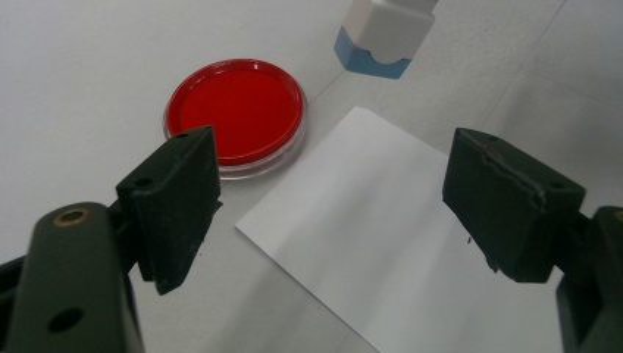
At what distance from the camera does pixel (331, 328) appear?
Roughly 13.3 cm
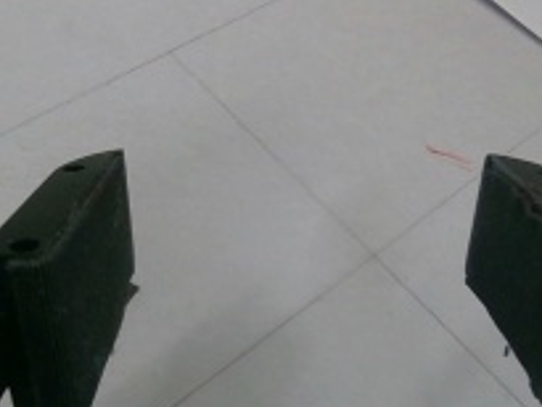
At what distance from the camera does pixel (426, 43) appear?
Roughly 19.4 cm
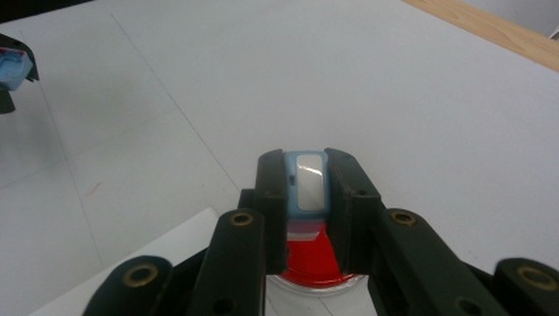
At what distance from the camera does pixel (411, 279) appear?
Roughly 5.4 cm
